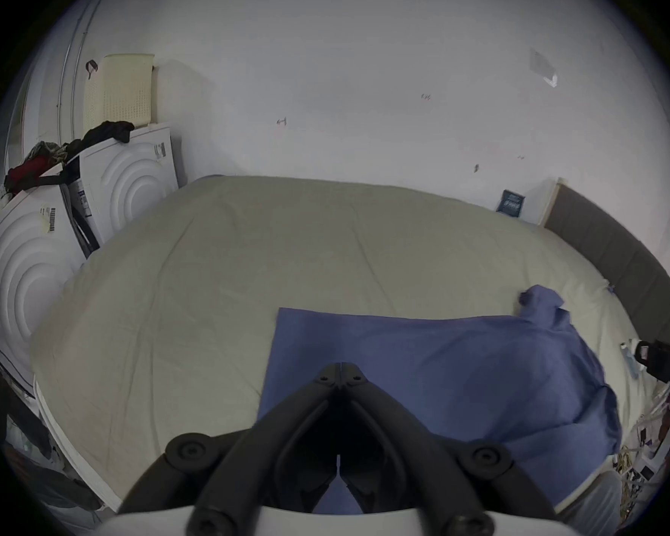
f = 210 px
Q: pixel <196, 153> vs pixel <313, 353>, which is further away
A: Pixel <196, 153>.
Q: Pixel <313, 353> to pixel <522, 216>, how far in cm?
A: Approx. 142.4 cm.
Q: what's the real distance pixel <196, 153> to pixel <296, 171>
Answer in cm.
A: Approx. 60.4 cm.
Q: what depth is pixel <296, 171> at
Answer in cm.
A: Approx. 98.3 cm.
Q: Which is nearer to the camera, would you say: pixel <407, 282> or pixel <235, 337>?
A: Pixel <235, 337>.
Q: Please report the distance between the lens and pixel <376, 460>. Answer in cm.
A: Approx. 6.0 cm.
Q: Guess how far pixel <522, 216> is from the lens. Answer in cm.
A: Approx. 94.8 cm.
